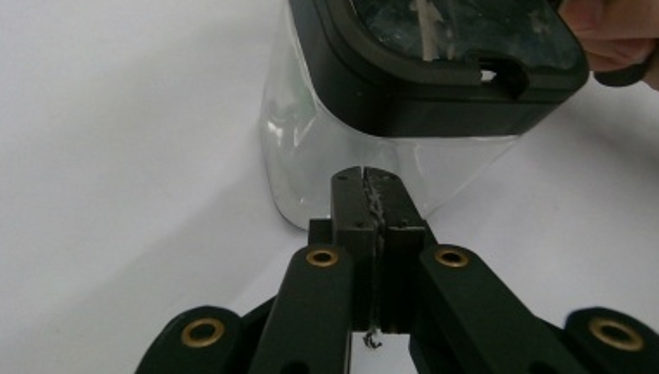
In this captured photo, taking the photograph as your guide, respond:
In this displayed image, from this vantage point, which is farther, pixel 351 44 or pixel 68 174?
pixel 68 174

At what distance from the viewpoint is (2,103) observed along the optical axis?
5.54 inches

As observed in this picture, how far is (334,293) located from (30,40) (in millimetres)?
179

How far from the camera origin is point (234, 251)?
0.447 ft

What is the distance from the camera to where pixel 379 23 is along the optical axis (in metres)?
0.09

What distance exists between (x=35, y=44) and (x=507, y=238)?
226 mm

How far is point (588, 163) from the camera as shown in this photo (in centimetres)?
22.2

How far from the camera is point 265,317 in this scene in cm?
7.1

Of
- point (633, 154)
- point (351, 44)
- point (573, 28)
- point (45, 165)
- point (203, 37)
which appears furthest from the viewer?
point (633, 154)

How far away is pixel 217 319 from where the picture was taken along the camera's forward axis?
61 millimetres

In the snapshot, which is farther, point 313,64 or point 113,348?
point 113,348

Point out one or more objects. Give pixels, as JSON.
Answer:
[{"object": "jar", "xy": [391, 149]}]

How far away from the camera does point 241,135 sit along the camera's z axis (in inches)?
6.44

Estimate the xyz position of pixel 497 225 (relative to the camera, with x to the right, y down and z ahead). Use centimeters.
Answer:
(7.9, 1.8, 17.8)

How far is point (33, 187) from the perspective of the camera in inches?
5.04

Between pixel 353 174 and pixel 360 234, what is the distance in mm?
35

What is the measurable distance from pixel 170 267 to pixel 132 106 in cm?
7.3

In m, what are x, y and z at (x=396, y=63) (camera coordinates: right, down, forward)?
(0.014, -0.026, 0.080)
